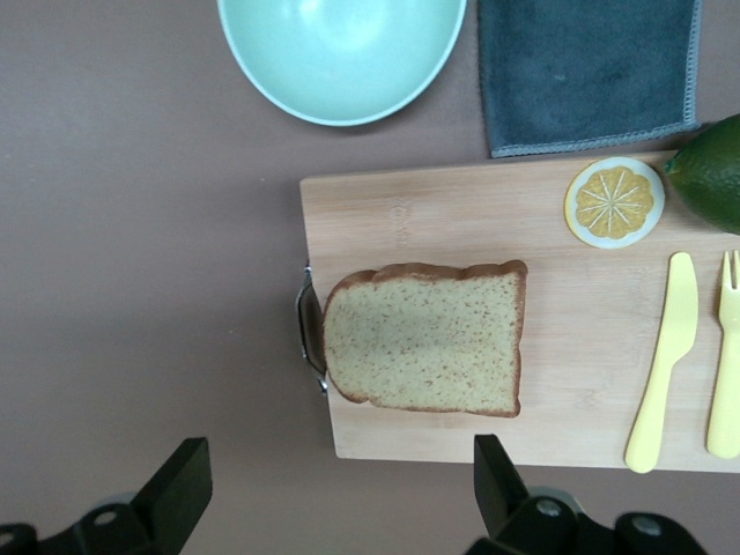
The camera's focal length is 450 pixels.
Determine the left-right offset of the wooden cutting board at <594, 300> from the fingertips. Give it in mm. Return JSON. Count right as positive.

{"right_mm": 165}

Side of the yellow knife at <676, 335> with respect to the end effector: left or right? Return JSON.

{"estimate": "right"}

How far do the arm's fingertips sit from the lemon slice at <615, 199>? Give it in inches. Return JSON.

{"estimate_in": 9.0}

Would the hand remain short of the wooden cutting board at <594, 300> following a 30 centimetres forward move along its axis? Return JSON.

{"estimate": false}

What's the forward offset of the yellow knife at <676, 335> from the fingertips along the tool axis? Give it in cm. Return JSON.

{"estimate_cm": 13.8}

